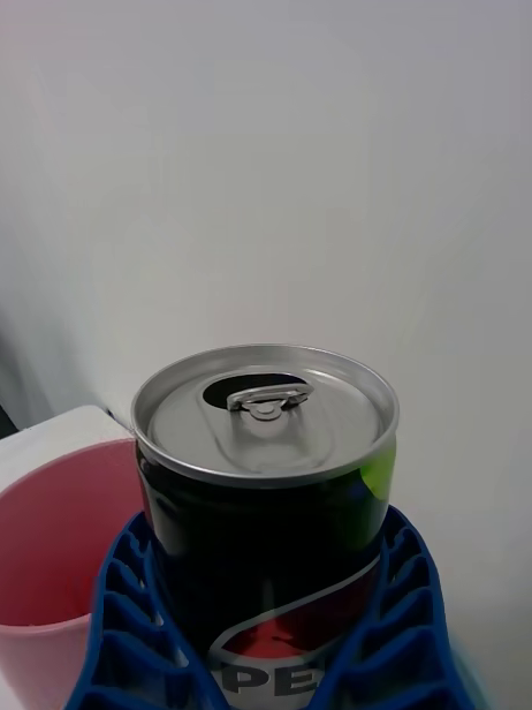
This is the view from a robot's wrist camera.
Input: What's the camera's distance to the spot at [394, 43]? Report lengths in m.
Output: 0.223 m
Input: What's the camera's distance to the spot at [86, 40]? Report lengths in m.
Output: 0.433 m
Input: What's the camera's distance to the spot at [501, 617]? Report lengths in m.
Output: 0.301 m
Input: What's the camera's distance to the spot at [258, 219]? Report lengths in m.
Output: 0.343 m
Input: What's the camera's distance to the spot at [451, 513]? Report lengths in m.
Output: 0.302 m
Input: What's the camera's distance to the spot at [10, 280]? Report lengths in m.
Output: 1.025 m
